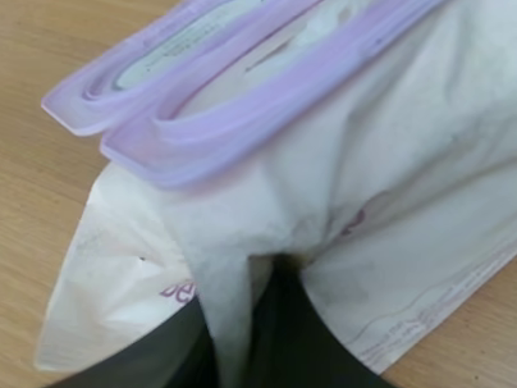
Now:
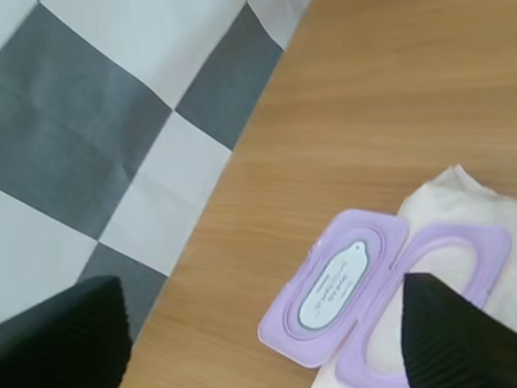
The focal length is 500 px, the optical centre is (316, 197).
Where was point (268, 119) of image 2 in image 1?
out of view
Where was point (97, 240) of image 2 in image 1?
out of view
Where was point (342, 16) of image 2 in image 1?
out of view
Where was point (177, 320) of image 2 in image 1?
out of view
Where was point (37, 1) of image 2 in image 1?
out of view
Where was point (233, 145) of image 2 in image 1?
out of view
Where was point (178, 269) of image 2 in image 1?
out of view
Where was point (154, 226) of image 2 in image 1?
out of view
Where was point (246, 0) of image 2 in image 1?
out of view
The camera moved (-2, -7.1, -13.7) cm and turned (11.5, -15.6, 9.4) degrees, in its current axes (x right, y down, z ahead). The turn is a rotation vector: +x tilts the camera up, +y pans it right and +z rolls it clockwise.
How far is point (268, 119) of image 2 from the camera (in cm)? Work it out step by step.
In image 1: out of view, so can't triangulate
Estimated depth ≈ 56.1 cm
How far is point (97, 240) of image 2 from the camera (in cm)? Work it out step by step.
In image 1: out of view, so can't triangulate
Estimated depth ≈ 46.7 cm
